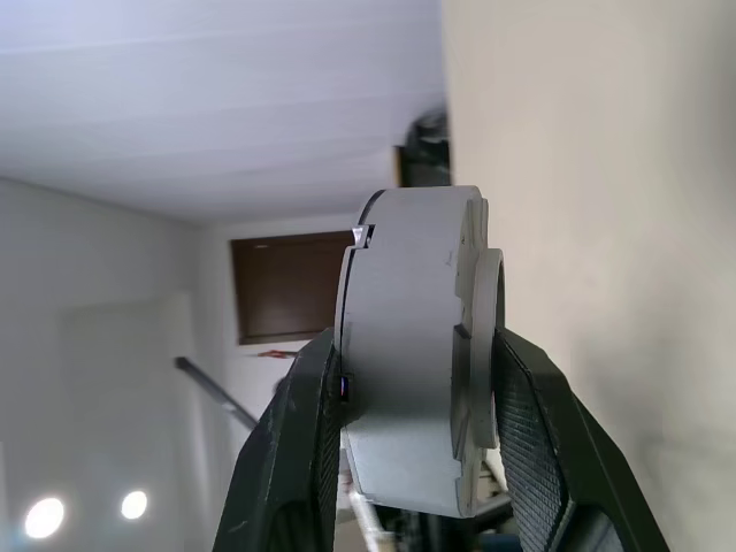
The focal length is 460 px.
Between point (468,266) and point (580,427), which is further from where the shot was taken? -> point (468,266)
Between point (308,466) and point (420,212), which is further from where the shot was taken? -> point (420,212)
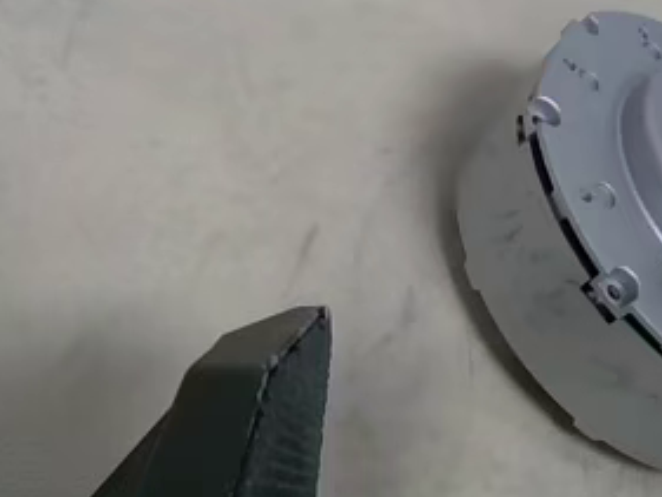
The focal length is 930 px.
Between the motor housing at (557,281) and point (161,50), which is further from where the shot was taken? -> point (161,50)
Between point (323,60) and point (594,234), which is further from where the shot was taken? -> point (323,60)
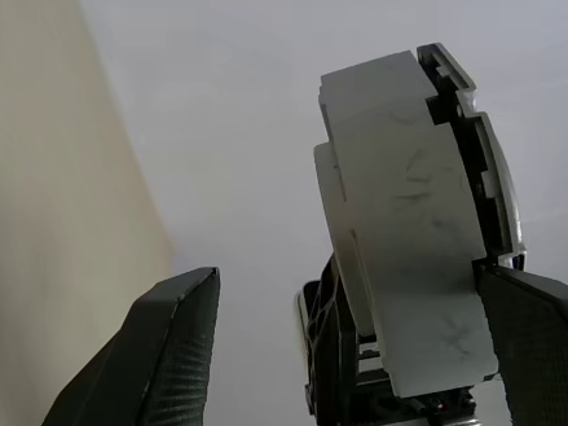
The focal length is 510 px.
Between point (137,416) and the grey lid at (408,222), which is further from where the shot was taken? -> grey lid at (408,222)
